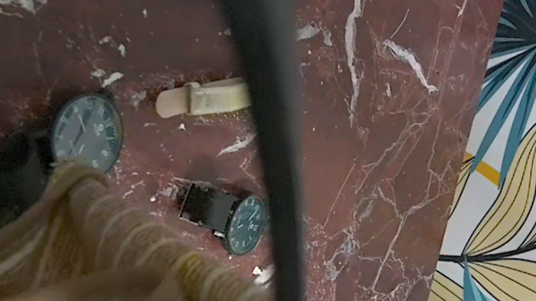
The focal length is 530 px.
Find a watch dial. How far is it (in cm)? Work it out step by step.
Pixel: (89, 130)
Opposite edges: (55, 122), (122, 137)
Apparent span = sqrt((122 - 55)**2 + (137 - 122)**2) = 69 px
Actual span ~ 3.3 cm
Depth = focal length * actual span / apparent span = 530 * 3.3 / 69 = 25.3 cm
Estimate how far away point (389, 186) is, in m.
0.53
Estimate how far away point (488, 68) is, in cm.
73.0
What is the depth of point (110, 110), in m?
0.26
